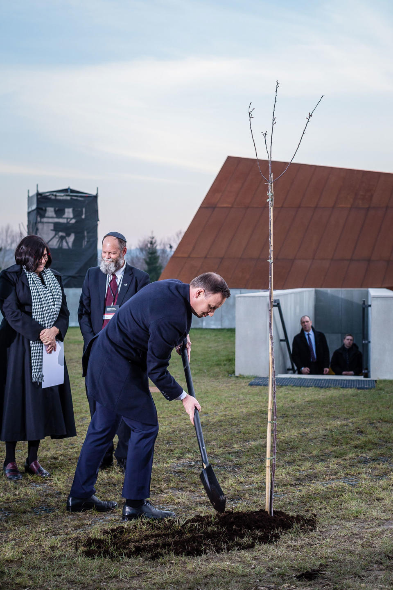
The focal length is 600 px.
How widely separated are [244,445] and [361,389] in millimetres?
3525

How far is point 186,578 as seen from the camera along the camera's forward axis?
9.34 ft

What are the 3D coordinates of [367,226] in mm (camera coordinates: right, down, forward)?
(5075, -2031, 17656)

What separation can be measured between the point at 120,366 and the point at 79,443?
7.99ft

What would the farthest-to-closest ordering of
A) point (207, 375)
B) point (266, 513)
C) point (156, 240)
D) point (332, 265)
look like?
point (156, 240) > point (332, 265) > point (207, 375) > point (266, 513)

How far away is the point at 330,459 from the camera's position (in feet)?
16.6

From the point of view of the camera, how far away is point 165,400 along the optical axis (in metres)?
7.85

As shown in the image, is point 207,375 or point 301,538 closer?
point 301,538

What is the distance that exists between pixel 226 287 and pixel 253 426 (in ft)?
11.2

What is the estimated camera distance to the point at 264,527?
11.3 ft

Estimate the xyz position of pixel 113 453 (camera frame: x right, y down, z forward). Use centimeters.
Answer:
(-73, 139, 524)

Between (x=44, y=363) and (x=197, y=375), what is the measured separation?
5.41 m

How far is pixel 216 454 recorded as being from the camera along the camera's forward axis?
526 centimetres

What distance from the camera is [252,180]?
1908cm

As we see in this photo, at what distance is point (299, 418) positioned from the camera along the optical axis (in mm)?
6672

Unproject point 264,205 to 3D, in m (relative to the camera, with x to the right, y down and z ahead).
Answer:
(2.12, -2.80, 18.69)

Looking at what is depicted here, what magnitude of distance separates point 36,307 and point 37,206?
19876mm

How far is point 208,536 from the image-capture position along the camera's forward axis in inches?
132

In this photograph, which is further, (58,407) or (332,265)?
(332,265)

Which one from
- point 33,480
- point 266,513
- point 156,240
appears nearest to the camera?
point 266,513

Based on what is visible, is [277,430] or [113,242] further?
[277,430]

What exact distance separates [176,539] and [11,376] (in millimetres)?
1953

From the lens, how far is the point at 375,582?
2764 millimetres
